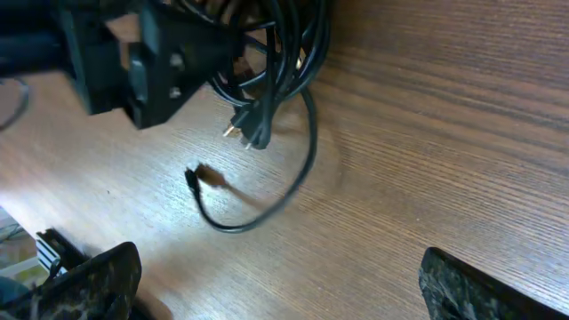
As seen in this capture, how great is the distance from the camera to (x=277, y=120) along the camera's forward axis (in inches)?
8.74

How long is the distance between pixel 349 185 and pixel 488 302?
135 mm

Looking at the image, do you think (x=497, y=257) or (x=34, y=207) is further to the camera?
(x=34, y=207)

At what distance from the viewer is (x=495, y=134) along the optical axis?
6.00 inches

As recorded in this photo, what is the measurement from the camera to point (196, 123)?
0.270 meters

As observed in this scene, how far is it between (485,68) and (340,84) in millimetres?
80

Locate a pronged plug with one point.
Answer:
(244, 133)

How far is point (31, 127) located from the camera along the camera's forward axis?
475mm

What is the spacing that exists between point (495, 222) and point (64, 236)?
584 millimetres

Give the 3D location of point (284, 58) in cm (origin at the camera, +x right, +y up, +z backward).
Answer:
(0.1, 6.2, -17.7)

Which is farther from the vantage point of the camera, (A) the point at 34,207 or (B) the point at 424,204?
(A) the point at 34,207

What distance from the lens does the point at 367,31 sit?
0.178 meters

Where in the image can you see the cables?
(284,54)

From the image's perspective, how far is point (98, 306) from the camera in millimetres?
74

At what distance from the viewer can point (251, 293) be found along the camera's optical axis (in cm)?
26.8

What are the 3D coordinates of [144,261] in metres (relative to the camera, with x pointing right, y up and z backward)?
(-0.172, -0.129, -0.358)

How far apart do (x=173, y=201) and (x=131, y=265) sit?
0.229 meters

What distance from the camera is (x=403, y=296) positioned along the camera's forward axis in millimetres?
193

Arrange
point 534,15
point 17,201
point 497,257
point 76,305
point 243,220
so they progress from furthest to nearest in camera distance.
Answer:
1. point 17,201
2. point 243,220
3. point 497,257
4. point 534,15
5. point 76,305
